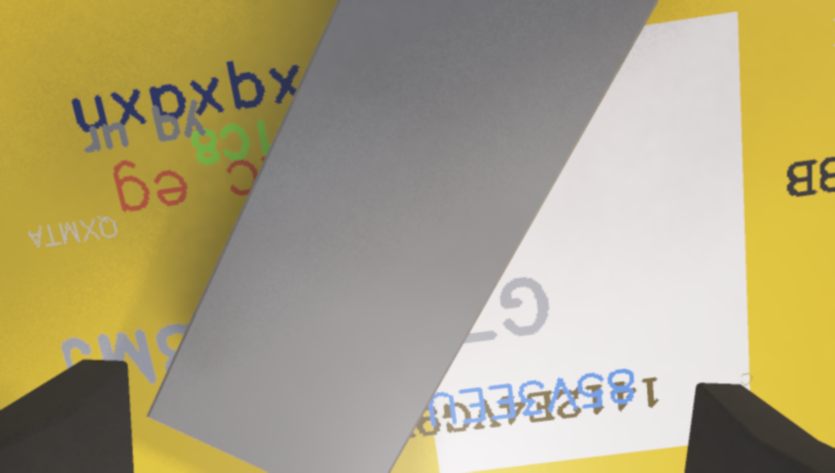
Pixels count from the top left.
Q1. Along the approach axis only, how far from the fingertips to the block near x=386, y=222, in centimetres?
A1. 2.2 cm

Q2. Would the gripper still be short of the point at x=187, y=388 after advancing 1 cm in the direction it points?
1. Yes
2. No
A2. 1

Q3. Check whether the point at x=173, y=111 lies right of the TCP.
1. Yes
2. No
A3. 2

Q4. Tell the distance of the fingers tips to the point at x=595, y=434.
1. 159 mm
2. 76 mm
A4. 2

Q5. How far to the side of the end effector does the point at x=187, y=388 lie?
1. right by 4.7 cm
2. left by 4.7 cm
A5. 2

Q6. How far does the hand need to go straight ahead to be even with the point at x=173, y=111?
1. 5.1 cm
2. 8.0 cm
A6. 1

